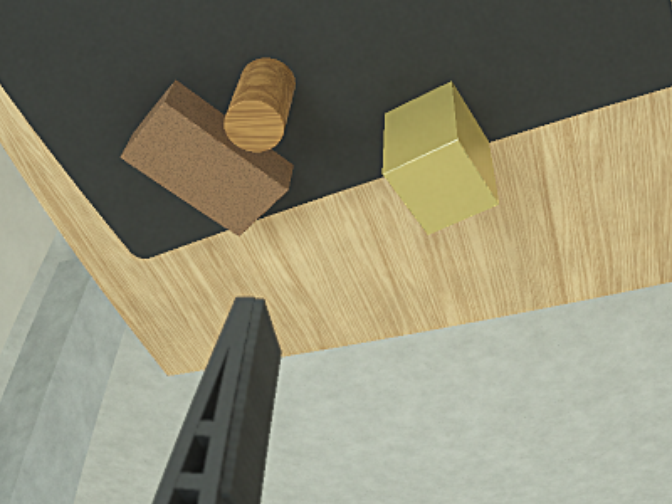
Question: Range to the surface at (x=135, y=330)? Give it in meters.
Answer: 0.641 m

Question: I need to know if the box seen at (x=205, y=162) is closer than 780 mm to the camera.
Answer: yes

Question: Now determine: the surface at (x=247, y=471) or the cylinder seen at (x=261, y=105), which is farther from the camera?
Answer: the cylinder seen at (x=261, y=105)

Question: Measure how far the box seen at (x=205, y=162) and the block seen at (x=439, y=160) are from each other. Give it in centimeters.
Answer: 15.7 cm

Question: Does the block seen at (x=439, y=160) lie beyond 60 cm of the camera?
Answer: no

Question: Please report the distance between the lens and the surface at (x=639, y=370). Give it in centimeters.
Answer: 201.5 cm

